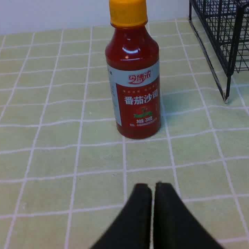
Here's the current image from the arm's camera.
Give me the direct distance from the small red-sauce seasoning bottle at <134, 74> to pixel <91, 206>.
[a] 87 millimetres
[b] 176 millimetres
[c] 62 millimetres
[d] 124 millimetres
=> d
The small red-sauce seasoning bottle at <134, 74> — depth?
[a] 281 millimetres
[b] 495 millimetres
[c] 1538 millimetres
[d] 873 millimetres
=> a
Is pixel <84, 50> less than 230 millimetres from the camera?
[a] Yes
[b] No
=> b
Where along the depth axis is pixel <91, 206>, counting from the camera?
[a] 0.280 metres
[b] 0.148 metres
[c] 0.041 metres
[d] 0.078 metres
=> a
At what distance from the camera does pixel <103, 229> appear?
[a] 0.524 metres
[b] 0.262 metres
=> b
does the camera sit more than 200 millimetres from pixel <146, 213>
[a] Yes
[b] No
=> b
